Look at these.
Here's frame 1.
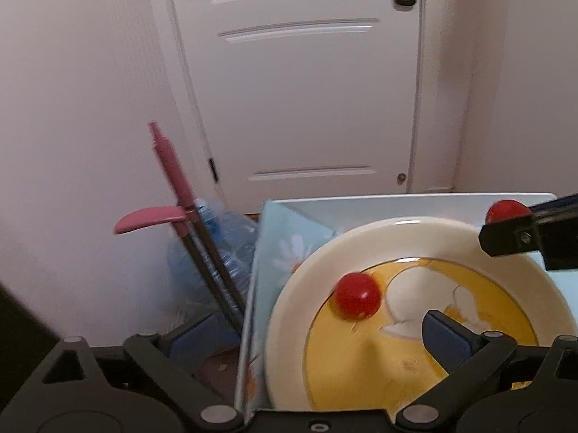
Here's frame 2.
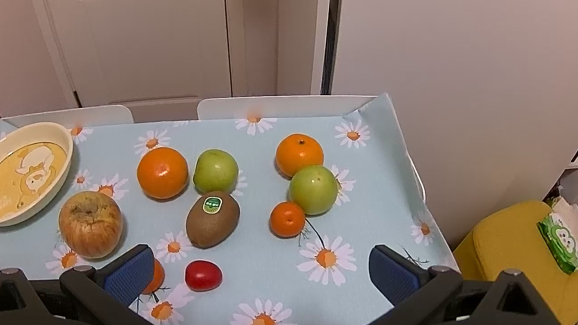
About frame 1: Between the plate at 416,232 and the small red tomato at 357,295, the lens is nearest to the small red tomato.
